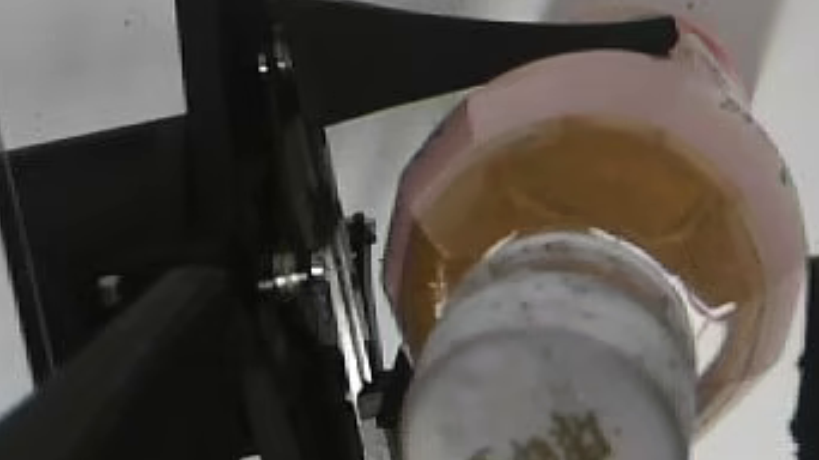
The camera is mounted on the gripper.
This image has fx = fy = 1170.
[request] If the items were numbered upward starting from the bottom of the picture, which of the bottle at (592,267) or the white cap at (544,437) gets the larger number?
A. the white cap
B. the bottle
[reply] B
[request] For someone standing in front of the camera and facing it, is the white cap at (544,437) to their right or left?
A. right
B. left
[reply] B
